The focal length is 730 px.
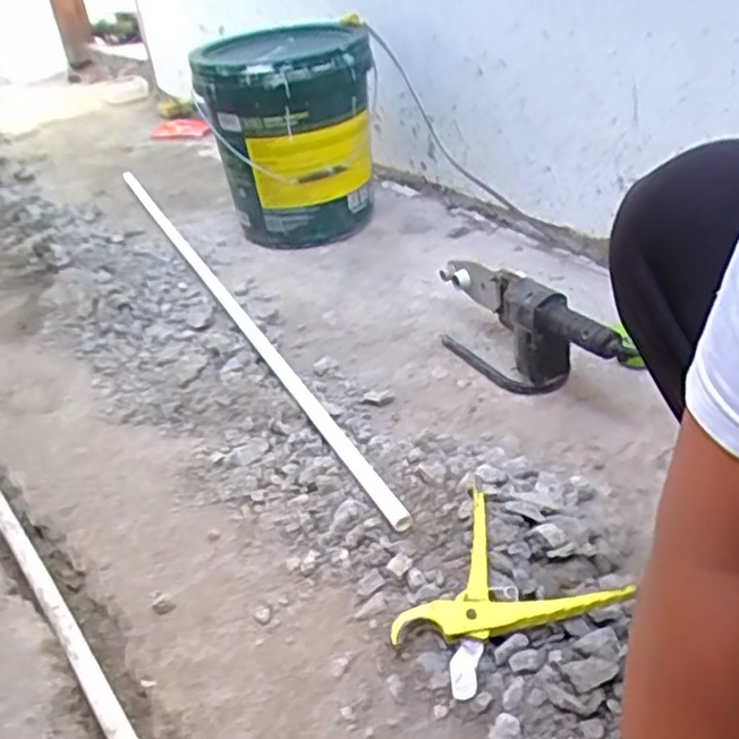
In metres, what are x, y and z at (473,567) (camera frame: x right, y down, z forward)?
(0.090, 0.171, 0.633)

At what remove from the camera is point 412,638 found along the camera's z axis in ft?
2.061

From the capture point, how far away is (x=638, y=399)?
2.892ft

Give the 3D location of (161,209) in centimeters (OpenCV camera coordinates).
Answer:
(-41.8, -32.2, 147.5)

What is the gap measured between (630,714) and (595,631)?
270mm

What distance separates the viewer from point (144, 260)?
1.300 metres

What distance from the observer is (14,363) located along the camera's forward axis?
1.090 m

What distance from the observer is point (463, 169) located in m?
1.331

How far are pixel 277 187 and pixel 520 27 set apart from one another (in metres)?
0.455

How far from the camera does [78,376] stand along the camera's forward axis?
3.422 feet

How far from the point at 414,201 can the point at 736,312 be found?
1.144 m

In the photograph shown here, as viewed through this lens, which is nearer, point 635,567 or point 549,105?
point 635,567

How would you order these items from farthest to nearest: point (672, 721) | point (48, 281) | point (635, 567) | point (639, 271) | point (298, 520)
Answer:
point (48, 281) > point (298, 520) > point (635, 567) > point (639, 271) > point (672, 721)

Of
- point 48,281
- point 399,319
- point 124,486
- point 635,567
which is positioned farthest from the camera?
point 48,281

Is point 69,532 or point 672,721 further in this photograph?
point 69,532

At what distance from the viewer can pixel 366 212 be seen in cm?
133.7

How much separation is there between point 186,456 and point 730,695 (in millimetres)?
658

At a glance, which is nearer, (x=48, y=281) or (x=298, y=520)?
(x=298, y=520)

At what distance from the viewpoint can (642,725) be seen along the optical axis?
0.334m

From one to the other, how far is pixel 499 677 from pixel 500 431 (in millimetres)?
329

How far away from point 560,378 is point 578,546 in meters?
0.269

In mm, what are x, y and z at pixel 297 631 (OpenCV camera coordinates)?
(-64, 235, 656)

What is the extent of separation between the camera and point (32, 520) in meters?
0.835
